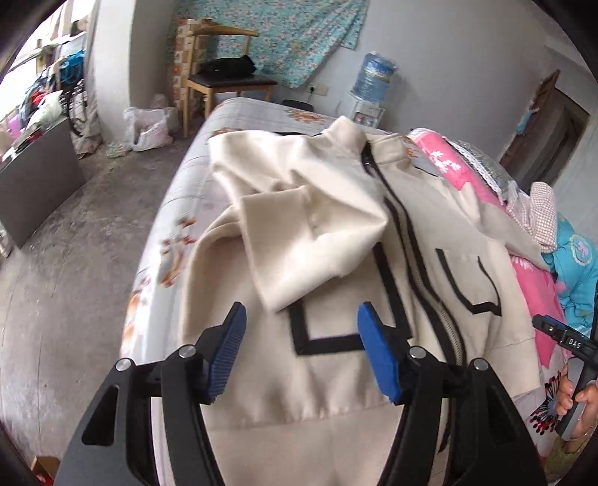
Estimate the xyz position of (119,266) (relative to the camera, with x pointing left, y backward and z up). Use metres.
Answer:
(0.622, -0.618, -0.052)

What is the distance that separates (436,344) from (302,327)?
5.00 inches

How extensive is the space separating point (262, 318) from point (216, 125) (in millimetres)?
373

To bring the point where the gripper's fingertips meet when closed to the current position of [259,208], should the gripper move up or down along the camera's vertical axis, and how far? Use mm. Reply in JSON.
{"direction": "up", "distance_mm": 71}

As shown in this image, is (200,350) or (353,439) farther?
(353,439)

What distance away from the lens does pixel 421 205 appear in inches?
13.39

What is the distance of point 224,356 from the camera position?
8.0cm

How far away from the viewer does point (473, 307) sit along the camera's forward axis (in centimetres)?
21.6

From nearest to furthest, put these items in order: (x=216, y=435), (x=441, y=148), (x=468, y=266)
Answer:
1. (x=216, y=435)
2. (x=468, y=266)
3. (x=441, y=148)

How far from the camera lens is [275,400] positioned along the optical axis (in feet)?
0.459

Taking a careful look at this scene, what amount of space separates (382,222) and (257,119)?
1.265 ft

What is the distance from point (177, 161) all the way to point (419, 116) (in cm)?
198.6

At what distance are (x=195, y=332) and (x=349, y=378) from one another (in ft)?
0.403

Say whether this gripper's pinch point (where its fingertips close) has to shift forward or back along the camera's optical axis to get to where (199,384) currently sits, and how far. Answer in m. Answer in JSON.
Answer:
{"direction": "back", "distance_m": 0.069}

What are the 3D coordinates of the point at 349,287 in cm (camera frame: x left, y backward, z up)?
(-4.6, -20.5, -3.3)

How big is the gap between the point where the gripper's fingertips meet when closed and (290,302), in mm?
45

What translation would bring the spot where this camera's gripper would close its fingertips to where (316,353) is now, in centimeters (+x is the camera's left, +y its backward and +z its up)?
(-1.3, -3.2, -4.3)

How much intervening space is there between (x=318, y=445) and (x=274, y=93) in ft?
6.075

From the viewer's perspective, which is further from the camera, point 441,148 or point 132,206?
point 132,206

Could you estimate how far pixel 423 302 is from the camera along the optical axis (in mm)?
206

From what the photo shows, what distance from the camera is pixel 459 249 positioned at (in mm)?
289

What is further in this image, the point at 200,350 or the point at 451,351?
the point at 451,351

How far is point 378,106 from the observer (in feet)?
4.539

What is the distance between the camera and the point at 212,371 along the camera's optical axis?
0.067 meters

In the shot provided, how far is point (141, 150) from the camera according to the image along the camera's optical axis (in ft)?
3.240

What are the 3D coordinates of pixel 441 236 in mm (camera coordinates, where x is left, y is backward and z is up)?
(-214, -298, 23)

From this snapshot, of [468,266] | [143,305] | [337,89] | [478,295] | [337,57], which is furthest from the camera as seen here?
[337,89]
